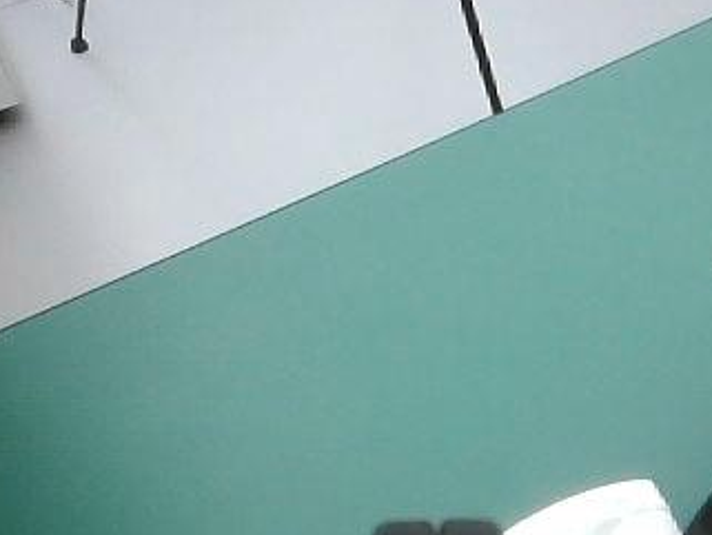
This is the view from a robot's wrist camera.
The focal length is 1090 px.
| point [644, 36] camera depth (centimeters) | 209 |
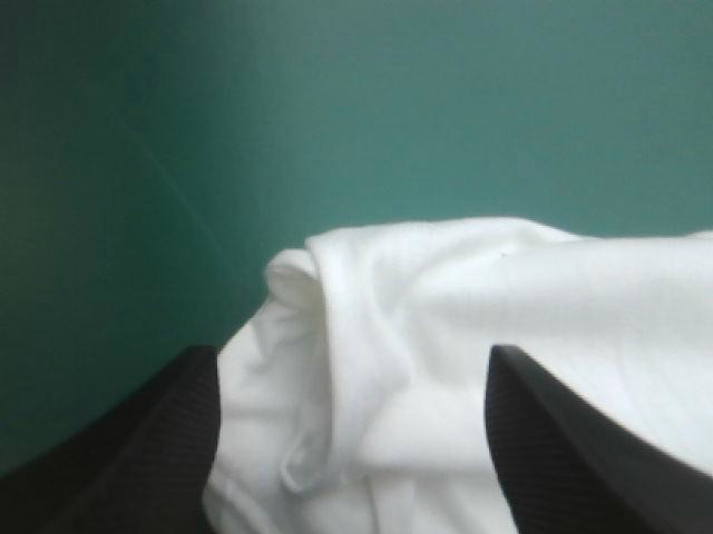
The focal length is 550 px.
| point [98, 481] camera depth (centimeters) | 7 |
